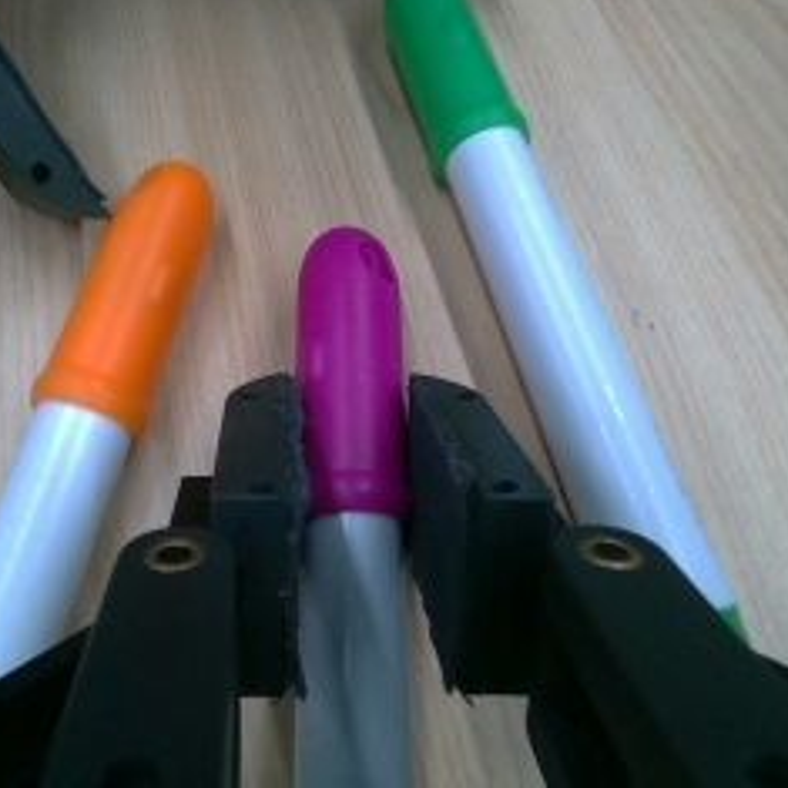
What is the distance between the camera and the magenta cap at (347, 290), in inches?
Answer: The magenta cap at (347, 290) sits about 3.7 in away.
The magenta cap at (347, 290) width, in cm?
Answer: The magenta cap at (347, 290): about 1.3 cm.
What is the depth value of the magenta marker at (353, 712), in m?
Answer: Looks like 0.077 m.
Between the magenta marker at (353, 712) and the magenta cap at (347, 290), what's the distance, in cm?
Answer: Close to 5.0 cm.
